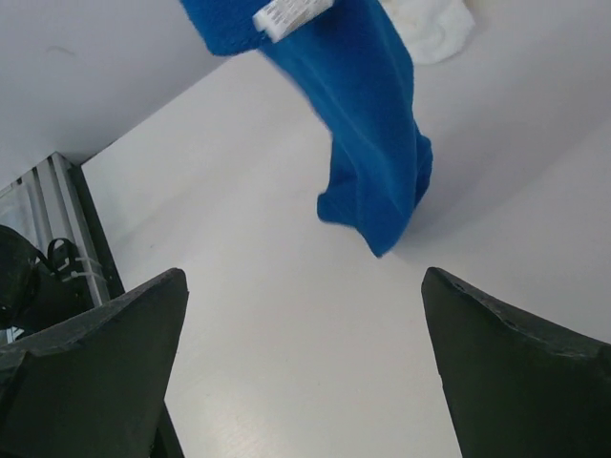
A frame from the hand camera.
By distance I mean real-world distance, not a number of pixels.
The estimated distance from point (x=200, y=105) to point (x=145, y=322) is 549 mm.
The distance from point (x=558, y=66) to point (x=74, y=38) is 603 mm.
Point (x=74, y=38) lies at roughly 568 mm from the camera.
